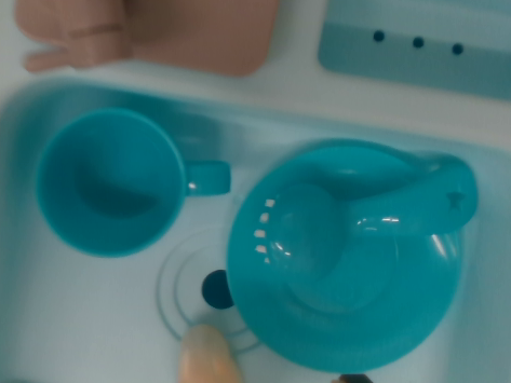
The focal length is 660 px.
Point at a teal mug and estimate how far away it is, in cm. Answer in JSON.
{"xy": [113, 182], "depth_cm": 29.4}
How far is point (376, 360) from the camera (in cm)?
28.6
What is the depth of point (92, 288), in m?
0.30
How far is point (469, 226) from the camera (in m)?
0.28
